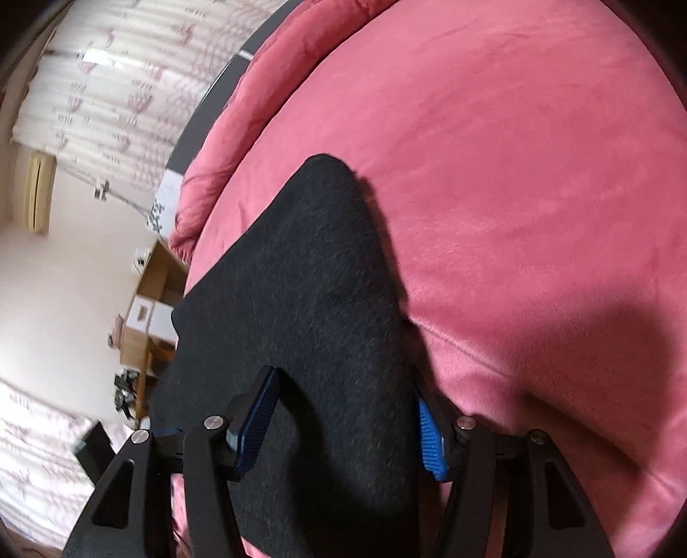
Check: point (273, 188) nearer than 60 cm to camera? yes
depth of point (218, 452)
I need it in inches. 2.4 in
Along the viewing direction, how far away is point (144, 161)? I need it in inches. 55.2 in
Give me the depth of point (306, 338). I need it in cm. 12.3 cm
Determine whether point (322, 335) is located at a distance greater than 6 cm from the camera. yes
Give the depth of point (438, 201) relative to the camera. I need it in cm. 11.1 cm
